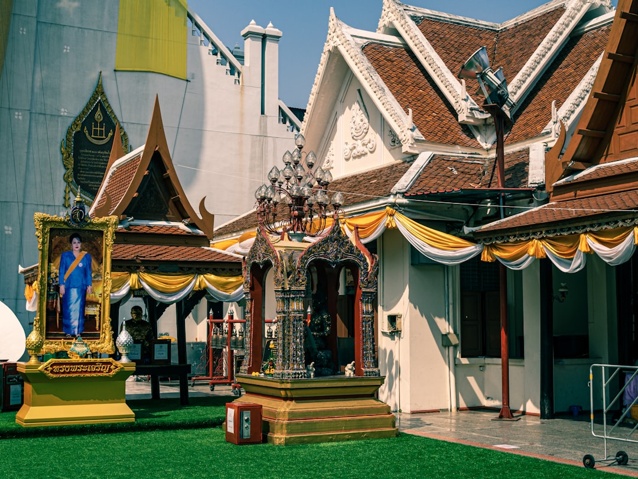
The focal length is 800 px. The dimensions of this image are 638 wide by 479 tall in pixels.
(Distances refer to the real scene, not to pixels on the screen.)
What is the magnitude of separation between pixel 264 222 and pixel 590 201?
17.3 ft

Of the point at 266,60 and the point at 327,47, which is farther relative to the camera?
the point at 266,60

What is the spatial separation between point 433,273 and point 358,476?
7.06m

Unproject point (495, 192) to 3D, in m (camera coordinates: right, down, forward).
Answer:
(3.00, -0.80, 13.59)

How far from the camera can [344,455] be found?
9992 millimetres

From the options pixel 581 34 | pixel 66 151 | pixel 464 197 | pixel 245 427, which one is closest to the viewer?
pixel 245 427

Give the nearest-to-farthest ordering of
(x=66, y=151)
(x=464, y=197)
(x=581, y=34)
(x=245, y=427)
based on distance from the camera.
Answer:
(x=245, y=427) → (x=464, y=197) → (x=581, y=34) → (x=66, y=151)

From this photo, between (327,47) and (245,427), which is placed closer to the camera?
(245,427)

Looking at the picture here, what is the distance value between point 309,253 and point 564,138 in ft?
16.0

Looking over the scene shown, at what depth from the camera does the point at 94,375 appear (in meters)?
12.5

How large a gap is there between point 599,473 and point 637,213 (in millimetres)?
3588

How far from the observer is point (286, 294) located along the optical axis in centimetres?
1145

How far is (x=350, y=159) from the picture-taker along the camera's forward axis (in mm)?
18359

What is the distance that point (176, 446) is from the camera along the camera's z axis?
10.7 meters

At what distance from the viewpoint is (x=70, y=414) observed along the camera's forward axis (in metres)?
12.2

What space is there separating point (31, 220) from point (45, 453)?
54.7ft

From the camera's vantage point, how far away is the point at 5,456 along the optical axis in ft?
32.1

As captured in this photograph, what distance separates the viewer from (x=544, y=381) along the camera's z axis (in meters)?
13.6

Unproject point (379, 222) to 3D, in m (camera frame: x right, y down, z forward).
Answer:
(1.08, -0.30, 14.33)

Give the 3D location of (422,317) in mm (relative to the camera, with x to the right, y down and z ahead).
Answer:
(1950, 1472, 15047)

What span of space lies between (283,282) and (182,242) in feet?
16.2

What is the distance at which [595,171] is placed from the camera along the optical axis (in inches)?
503

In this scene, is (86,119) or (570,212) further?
(86,119)
